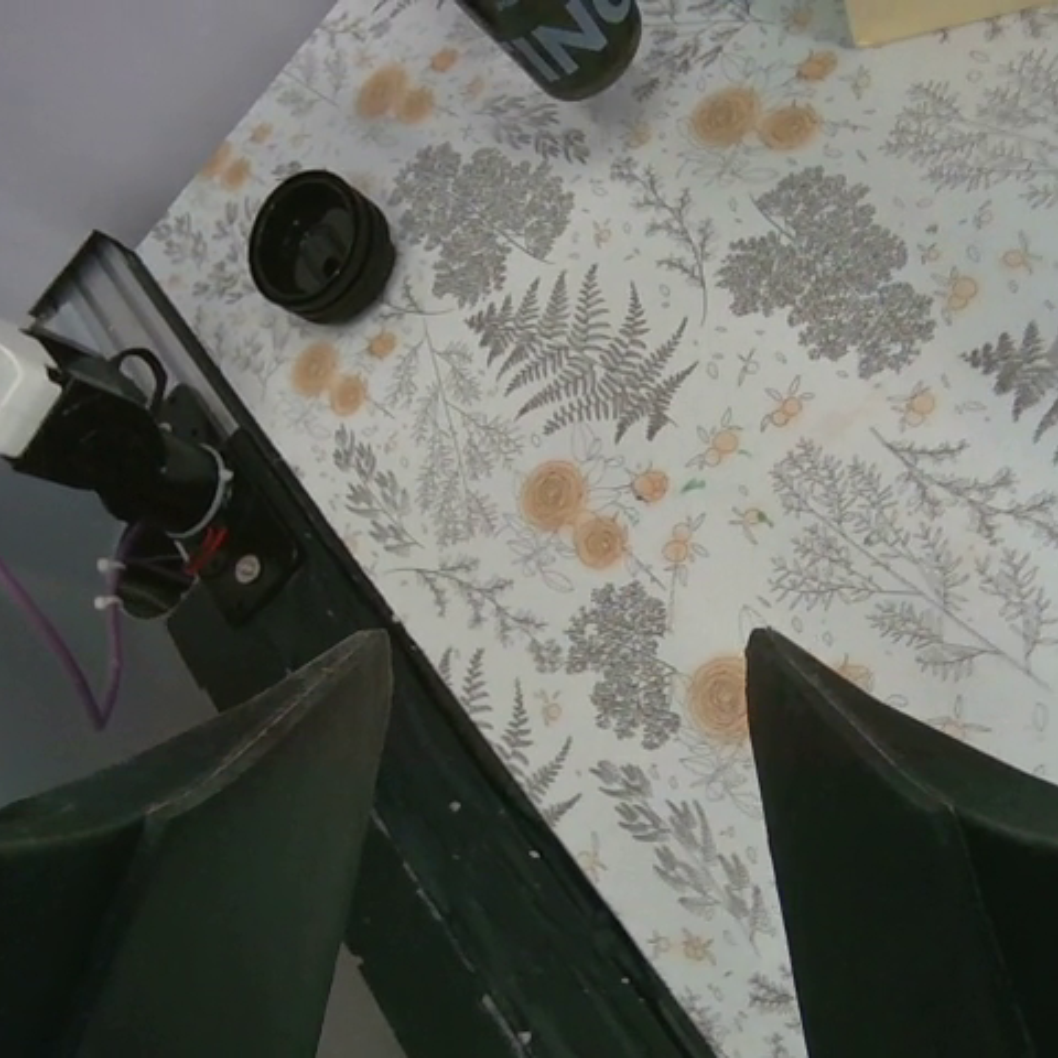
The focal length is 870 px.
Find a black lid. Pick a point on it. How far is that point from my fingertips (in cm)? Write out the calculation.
Where the fingertips would meet: at (565, 650), depth ~ 14.9 cm
Black lid: at (320, 241), depth ~ 56.4 cm
Forward = object depth - fingertip depth = 56.4 - 14.9 = 41.5 cm
Right of the fingertips ~ -16.4 cm
Down from the fingertips ~ -21.4 cm
Distance = sqrt(forward**2 + right**2 + down**2) = sqrt(41.5**2 + (-16.4)**2 + (-21.4)**2) = 49.5 cm
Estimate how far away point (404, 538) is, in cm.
51.2
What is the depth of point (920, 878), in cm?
7.4
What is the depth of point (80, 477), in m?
0.48
